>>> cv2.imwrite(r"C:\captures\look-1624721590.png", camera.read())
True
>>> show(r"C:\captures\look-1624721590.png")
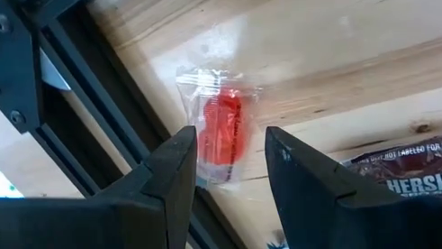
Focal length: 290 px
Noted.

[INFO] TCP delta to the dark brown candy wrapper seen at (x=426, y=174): 7.6 centimetres right, 1.4 centimetres down, 0.1 centimetres back
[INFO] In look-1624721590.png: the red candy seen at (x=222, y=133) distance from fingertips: 3.5 centimetres
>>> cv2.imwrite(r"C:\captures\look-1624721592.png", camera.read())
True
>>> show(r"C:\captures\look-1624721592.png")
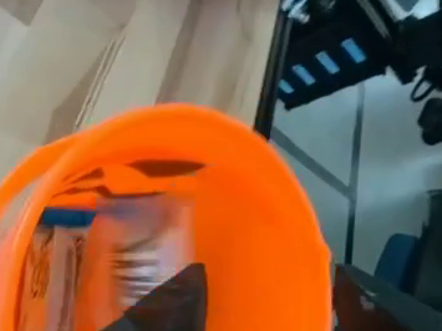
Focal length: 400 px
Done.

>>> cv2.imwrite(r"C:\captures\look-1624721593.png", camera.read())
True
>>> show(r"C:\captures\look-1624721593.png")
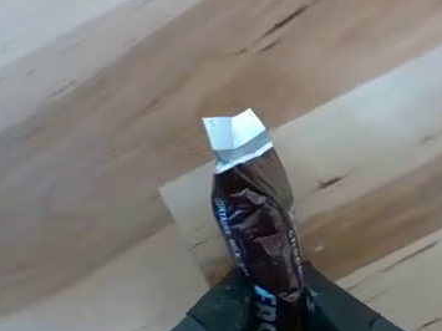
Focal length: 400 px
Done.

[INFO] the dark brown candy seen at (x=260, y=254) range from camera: 8.4 centimetres
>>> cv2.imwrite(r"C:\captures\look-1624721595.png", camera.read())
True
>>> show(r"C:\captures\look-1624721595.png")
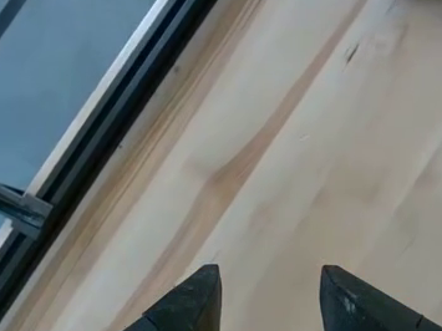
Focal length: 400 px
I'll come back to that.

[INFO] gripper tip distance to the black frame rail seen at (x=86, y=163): 21.1 centimetres
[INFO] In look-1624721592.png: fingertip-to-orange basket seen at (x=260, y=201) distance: 9.9 centimetres
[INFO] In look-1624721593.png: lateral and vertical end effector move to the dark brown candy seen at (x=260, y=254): 0.5 centimetres left, 1.9 centimetres up
